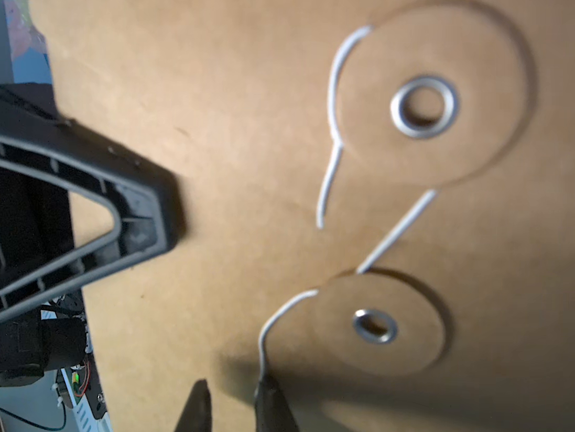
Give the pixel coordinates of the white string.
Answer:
(262, 349)

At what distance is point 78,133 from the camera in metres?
0.082

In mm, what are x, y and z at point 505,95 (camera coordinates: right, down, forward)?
(29, -15, 53)

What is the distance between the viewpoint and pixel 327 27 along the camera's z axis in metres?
0.057

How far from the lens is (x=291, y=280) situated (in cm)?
7.6

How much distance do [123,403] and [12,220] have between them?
6.7 cm

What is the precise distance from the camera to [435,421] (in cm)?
8.0

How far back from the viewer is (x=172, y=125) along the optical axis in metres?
0.073

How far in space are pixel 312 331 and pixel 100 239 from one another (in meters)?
0.055

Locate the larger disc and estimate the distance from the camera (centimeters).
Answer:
(427, 71), 5.5 centimeters

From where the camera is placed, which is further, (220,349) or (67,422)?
(67,422)

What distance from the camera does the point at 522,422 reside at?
74 mm

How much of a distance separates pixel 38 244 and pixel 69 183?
0.106ft

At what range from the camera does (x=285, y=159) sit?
0.222 ft

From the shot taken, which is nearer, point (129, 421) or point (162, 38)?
point (162, 38)

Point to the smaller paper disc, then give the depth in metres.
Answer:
[404,338], 0.073 metres

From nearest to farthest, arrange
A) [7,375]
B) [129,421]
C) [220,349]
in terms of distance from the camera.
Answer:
1. [220,349]
2. [129,421]
3. [7,375]

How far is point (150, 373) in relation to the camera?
104 millimetres

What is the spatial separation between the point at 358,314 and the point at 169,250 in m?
0.043

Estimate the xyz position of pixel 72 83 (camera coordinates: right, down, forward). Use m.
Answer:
(-0.053, -0.030, 0.078)
